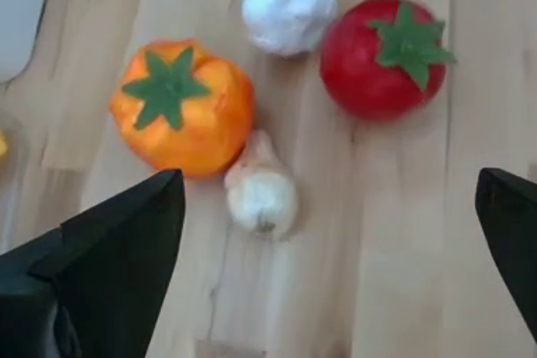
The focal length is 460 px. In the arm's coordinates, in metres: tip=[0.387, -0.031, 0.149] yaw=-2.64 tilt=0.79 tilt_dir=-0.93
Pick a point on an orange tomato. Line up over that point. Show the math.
Orange tomato: pixel (182, 96)
Going straight down, the gripper lands at: (349, 266)
Gap right in the picture ≈ -0.079 m
Gap up in the picture ≈ 0.077 m
Picture right, in the arm's axes = (cos(yaw), sin(yaw)) = (cos(-2.64), sin(-2.64)) = (-0.877, -0.481)
Picture up, in the arm's axes = (-sin(yaw), cos(yaw)) = (0.481, -0.877)
Move = gap right × picture right + gap up × picture up = -0.079 × (-0.877, -0.481) + 0.077 × (0.481, -0.877) = (0.106, -0.030) m
Goal = tip + move = (0.387, -0.031) + (0.106, -0.030) = (0.493, -0.061) m
Length of the move = √(0.106² + (-0.030)²) = 0.110 m
Lined up before the move (within 0.02 m)? 0.110 ≥ 0.02, so no
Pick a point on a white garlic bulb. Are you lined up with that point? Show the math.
White garlic bulb: pixel (289, 7)
Going straight down, the gripper lands at: (349, 266)
Gap right in the picture ≈ -0.025 m
Gap up in the picture ≈ 0.137 m
Picture right, in the arm's axes = (cos(yaw), sin(yaw)) = (cos(-2.64), sin(-2.64)) = (-0.877, -0.481)
Picture up, in the arm's axes = (-sin(yaw), cos(yaw)) = (0.481, -0.877)
Move = gap right × picture right + gap up × picture up = -0.025 × (-0.877, -0.481) + 0.137 × (0.481, -0.877) = (0.088, -0.108) m
Goal = tip + move = (0.387, -0.031) + (0.088, -0.108) = (0.475, -0.139) m
Length of the move = √(0.088² + (-0.108)²) = 0.139 m
Lined up (within 0.02 m)? 0.139 ≥ 0.02, so no
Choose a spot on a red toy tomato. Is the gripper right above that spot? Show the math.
Red toy tomato: pixel (384, 61)
Going straight down, the gripper lands at: (349, 266)
Gap right in the picture ≈ 0.023 m
Gap up in the picture ≈ 0.086 m
Picture right, in the arm's axes = (cos(yaw), sin(yaw)) = (cos(-2.64), sin(-2.64)) = (-0.877, -0.481)
Picture up, in the arm's axes = (-sin(yaw), cos(yaw)) = (0.481, -0.877)
Move = gap right × picture right + gap up × picture up = 0.023 × (-0.877, -0.481) + 0.086 × (0.481, -0.877) = (0.021, -0.086) m
Goal = tip + move = (0.387, -0.031) + (0.021, -0.086) = (0.408, -0.117) m
Length of the move = √(0.021² + (-0.086)²) = 0.089 m
Lined up (within 0.02 m)? 0.089 ≥ 0.02, so no
